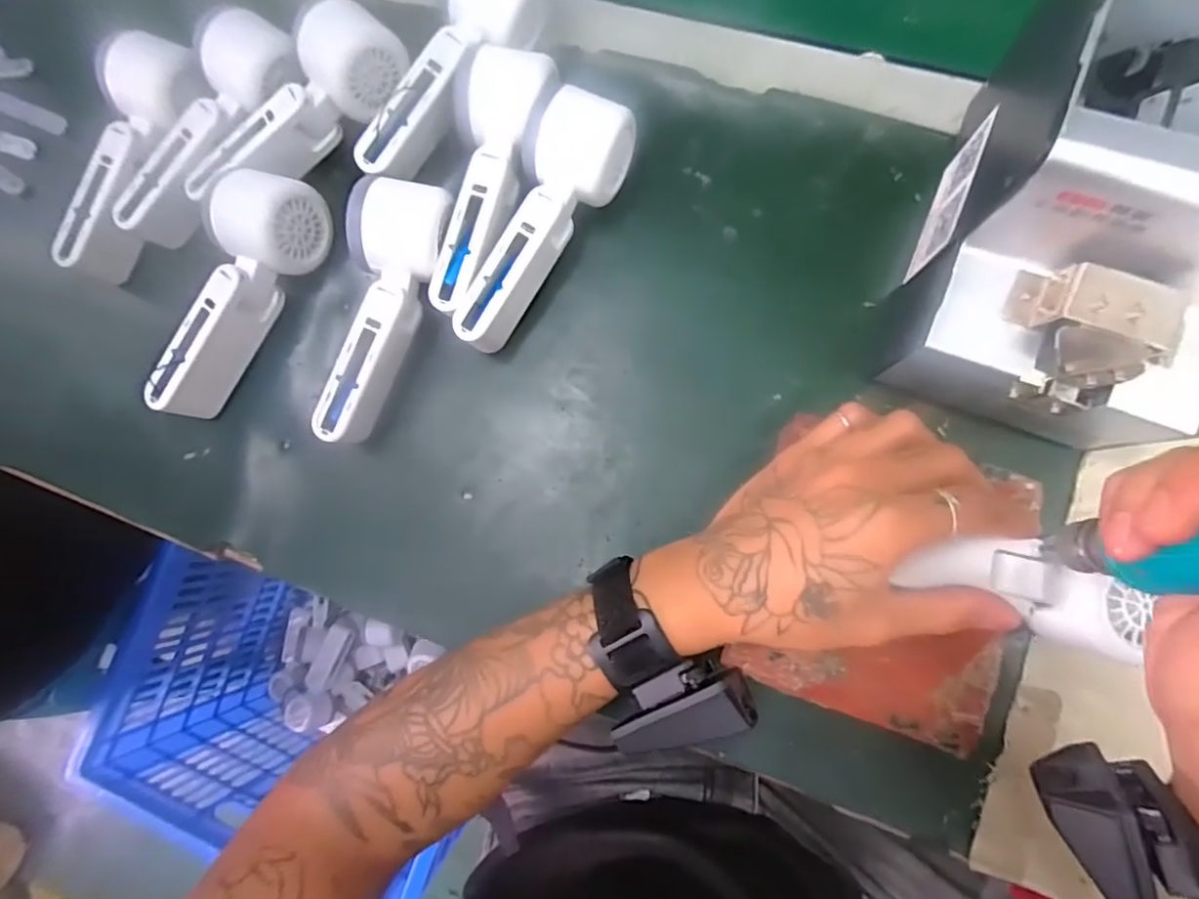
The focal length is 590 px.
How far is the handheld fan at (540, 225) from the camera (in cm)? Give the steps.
Edge pixels: (606, 98), (489, 353)
Physical span ~ 17.4 cm
Span in pixels = sqrt((606 - 489)**2 + (353 - 98)**2) = 281 px
Depth = focal length * physical span / span in pixels = 590 * 17.4 / 281 = 36.5 cm
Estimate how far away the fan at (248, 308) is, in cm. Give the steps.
Edge pixels: (283, 176), (199, 419)
Physical span ~ 16.7 cm
Span in pixels = sqrt((283 - 199)**2 + (419 - 176)**2) = 257 px
Depth = focal length * physical span / span in pixels = 590 * 16.7 / 257 = 38.3 cm
